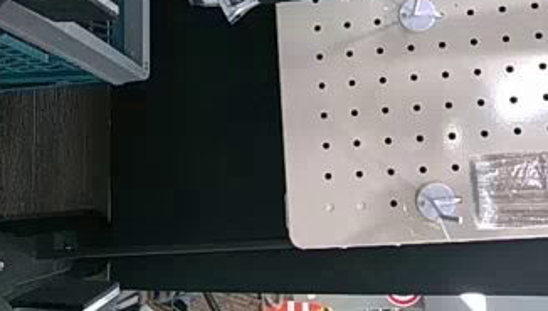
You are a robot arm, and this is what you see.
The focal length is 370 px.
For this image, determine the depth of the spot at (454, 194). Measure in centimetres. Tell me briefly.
The depth of the spot at (454, 194) is 33.0 cm.
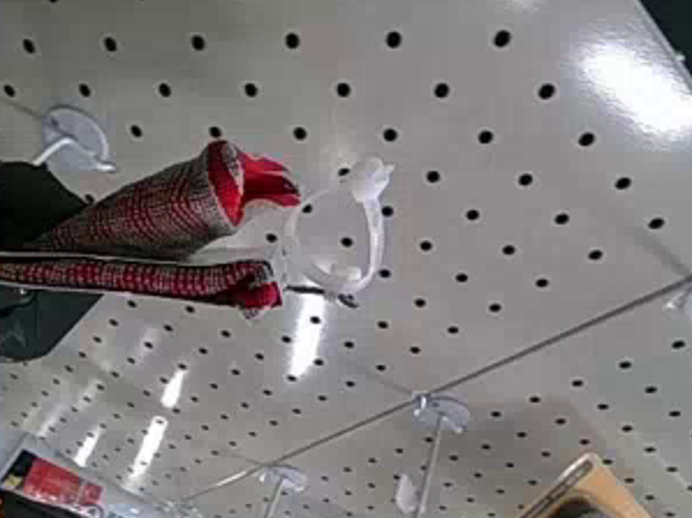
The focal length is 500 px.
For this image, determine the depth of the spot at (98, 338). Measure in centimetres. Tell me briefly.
The depth of the spot at (98, 338) is 35.0 cm.
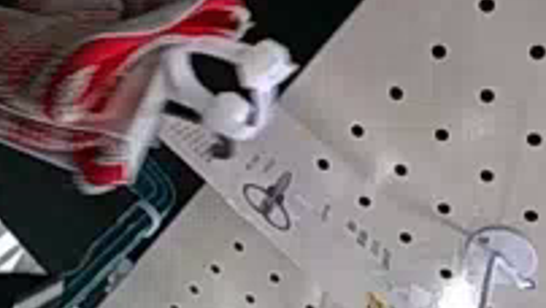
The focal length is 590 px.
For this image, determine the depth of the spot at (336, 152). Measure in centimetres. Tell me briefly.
The depth of the spot at (336, 152) is 29.9 cm.
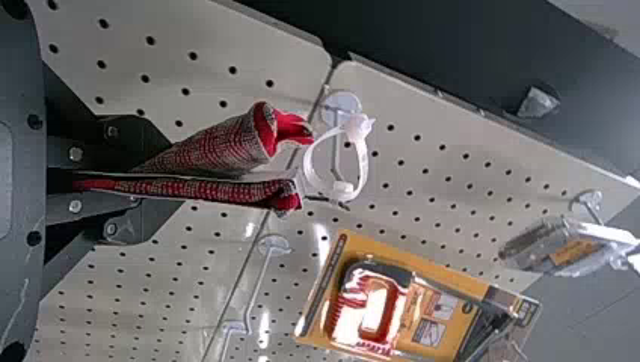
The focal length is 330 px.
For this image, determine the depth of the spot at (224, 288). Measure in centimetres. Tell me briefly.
The depth of the spot at (224, 288) is 39.9 cm.
